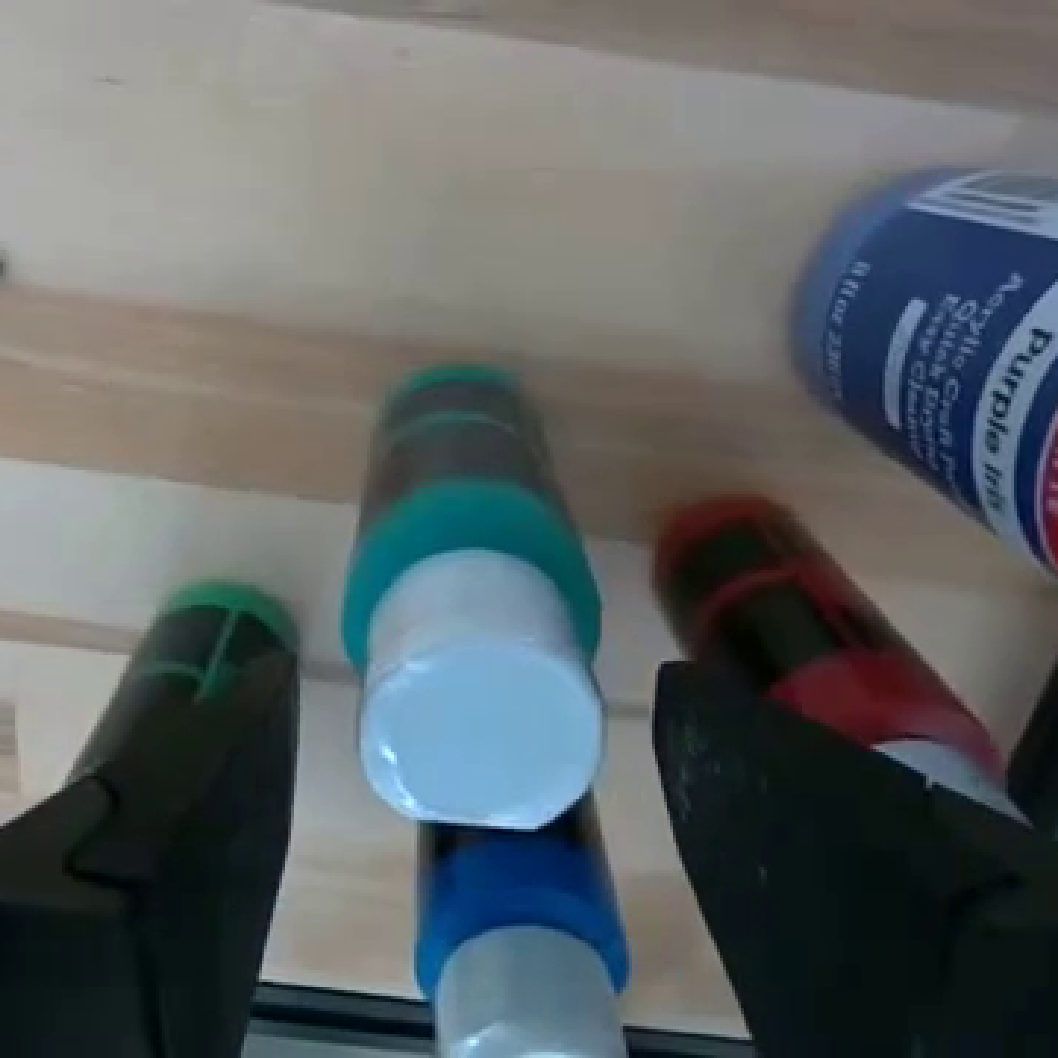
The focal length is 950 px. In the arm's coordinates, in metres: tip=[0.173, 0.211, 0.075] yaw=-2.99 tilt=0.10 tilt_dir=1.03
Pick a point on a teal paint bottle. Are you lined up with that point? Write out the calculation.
Teal paint bottle: at (462, 601)
Where the gripper would land: (488, 694)
Error right in the image ≈ -0.003 m
Error up in the image ≈ 0.013 m
Image right, in the arm's axes = (cos(yaw), sin(yaw)) = (cos(-2.99), sin(-2.99)) = (-0.989, -0.151)
Image up, in the arm's axes = (-sin(yaw), cos(yaw)) = (0.151, -0.989)
Move = error right × image right + error up × image up = -0.003 × (-0.989, -0.151) + 0.013 × (0.151, -0.989) = (0.005, -0.012) m
New position = tip + move = (0.173, 0.211) + (0.005, -0.012) = (0.178, 0.199) m
Length of the move = √(0.005² + (-0.012)²) = 0.013 m
Lined up (within 0.02 m)? 0.013 < 0.02, so yes
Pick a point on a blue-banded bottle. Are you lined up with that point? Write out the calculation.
Blue-banded bottle: at (524, 912)
Where the gripper would land: (488, 694)
Error right in the image ≈ 0.009 m
Error up in the image ≈ -0.050 m
Image right, in the arm's axes = (cos(yaw), sin(yaw)) = (cos(-2.99), sin(-2.99)) = (-0.989, -0.151)
Image up, in the arm's axes = (-sin(yaw), cos(yaw)) = (0.151, -0.989)
Move = error right × image right + error up × image up = 0.009 × (-0.989, -0.151) + (-0.050) × (0.151, -0.989) = (-0.016, 0.048) m
New position = tip + move = (0.173, 0.211) + (-0.016, 0.048) = (0.157, 0.259) m
Length of the move = √((-0.016)² + 0.048²) = 0.051 m
Lined up (within 0.02 m)? 0.051 ≥ 0.02, so no
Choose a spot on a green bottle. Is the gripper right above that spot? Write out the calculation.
Green bottle: at (221, 624)
Where the gripper would land: (488, 694)
Error right in the image ≈ -0.050 m
Error up in the image ≈ -0.034 m (measured in the arm's xy plane; from this camera angle, the point appears above the landing spot)
Image right, in the arm's axes = (cos(yaw), sin(yaw)) = (cos(-2.99), sin(-2.99)) = (-0.989, -0.151)
Image up, in the arm's axes = (-sin(yaw), cos(yaw)) = (0.151, -0.989)
Move = error right × image right + error up × image up = -0.050 × (-0.989, -0.151) + (-0.034) × (0.151, -0.989) = (0.044, 0.041) m
New position = tip + move = (0.173, 0.211) + (0.044, 0.041) = (0.217, 0.252) m
Length of the move = √(0.044² + 0.041²) = 0.060 m
Lined up (within 0.02 m)? 0.060 ≥ 0.02, so no
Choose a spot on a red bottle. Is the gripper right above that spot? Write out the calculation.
Red bottle: at (789, 601)
Where the gripper would land: (488, 694)
Error right in the image ≈ 0.052 m
Error up in the image ≈ -0.013 m (measured in the arm's xy plane; from this camera angle, the point appears above the landing spot)
Image right, in the arm's axes = (cos(yaw), sin(yaw)) = (cos(-2.99), sin(-2.99)) = (-0.989, -0.151)
Image up, in the arm's axes = (-sin(yaw), cos(yaw)) = (0.151, -0.989)
Move = error right × image right + error up × image up = 0.052 × (-0.989, -0.151) + (-0.013) × (0.151, -0.989) = (-0.053, 0.005) m
New position = tip + move = (0.173, 0.211) + (-0.053, 0.005) = (0.120, 0.216) m
Length of the move = √((-0.053)² + 0.005²) = 0.053 m
Lined up (within 0.02 m)? 0.053 ≥ 0.02, so no
